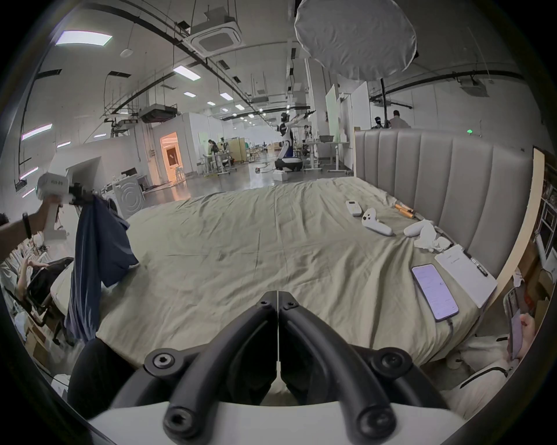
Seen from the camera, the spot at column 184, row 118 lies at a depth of 548cm.
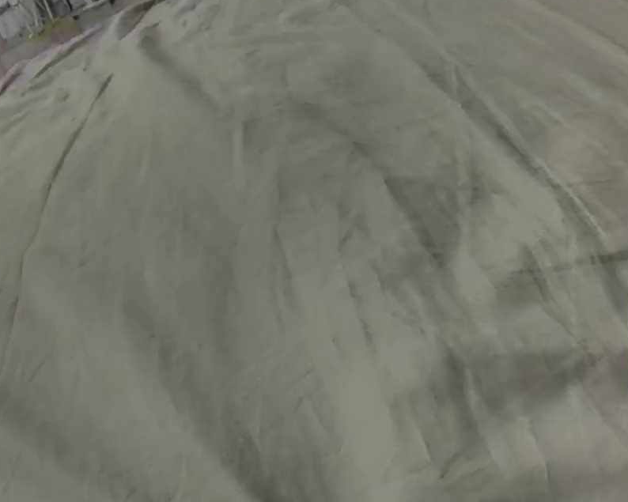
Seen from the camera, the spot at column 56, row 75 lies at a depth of 44cm.
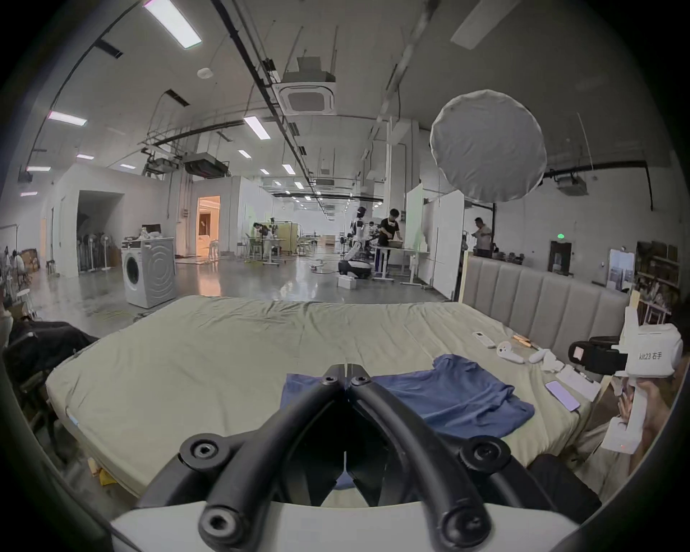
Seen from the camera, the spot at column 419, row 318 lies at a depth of 106cm.
